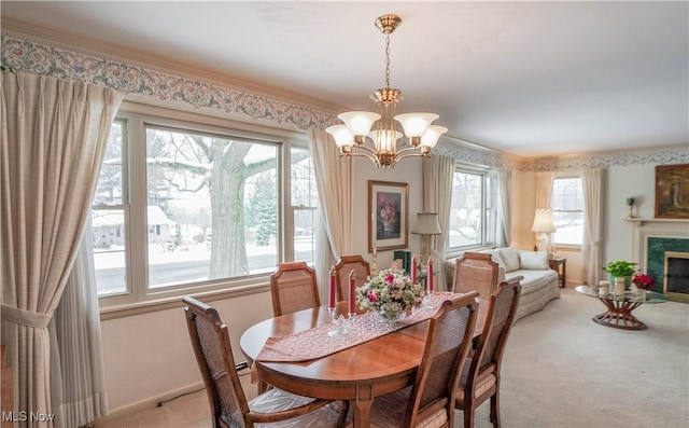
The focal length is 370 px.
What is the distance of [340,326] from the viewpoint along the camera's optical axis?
2.20 m

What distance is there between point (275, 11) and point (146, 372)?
260 centimetres

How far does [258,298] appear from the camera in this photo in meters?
3.38

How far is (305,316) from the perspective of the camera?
8.09 feet

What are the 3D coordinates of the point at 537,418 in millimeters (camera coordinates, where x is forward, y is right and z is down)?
(2637, 1369, 1449)

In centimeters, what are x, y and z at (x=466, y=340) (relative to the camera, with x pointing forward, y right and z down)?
(177, 58, 60)

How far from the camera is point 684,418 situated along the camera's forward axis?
264 centimetres

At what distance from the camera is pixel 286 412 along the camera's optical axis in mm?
1578

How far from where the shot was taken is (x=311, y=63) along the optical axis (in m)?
2.72

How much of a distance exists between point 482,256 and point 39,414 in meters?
3.22

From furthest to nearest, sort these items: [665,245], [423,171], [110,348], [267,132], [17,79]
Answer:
[665,245], [423,171], [267,132], [110,348], [17,79]

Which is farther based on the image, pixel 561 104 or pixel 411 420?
pixel 561 104

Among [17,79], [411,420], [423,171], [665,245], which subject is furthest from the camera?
[665,245]

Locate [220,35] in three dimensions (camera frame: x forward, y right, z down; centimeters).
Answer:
(230, -77, -110)

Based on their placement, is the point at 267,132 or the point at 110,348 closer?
the point at 110,348

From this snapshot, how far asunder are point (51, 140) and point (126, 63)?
729 millimetres

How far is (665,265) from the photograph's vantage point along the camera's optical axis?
6.13 meters

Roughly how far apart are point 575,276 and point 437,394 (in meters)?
6.52

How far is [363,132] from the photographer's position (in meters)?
2.18

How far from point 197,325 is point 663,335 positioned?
5.17m

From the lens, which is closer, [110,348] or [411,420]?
[411,420]

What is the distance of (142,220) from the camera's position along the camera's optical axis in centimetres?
275

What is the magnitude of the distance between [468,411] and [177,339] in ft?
7.04
